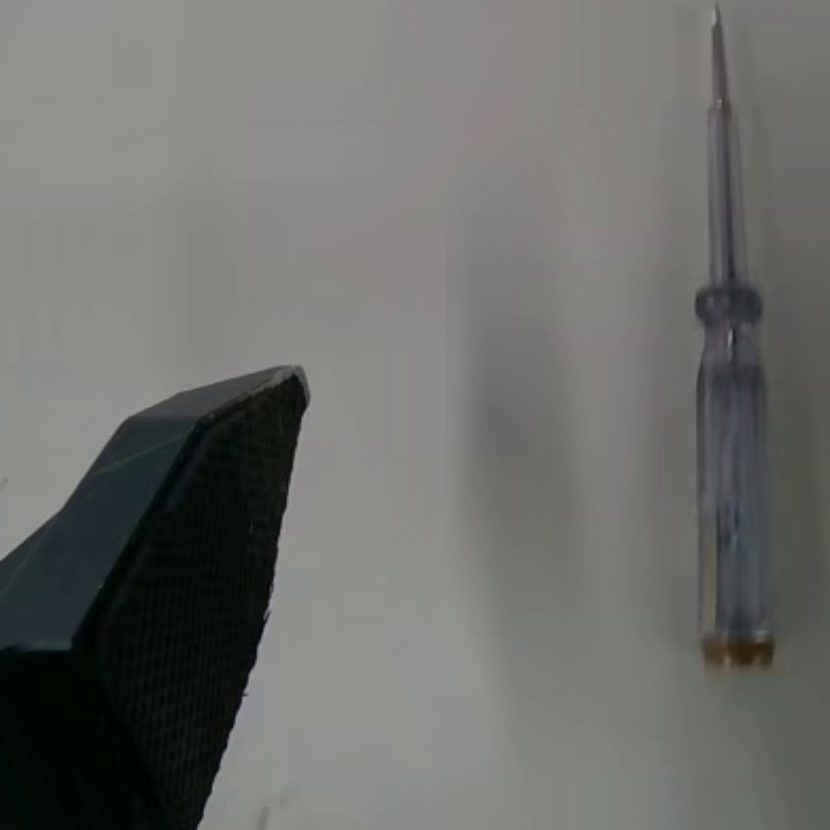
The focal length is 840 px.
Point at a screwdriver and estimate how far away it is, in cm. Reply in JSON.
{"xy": [731, 438], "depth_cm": 15.4}
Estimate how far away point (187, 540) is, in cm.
6.7
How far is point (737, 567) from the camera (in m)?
0.146
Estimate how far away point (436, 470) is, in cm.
15.8
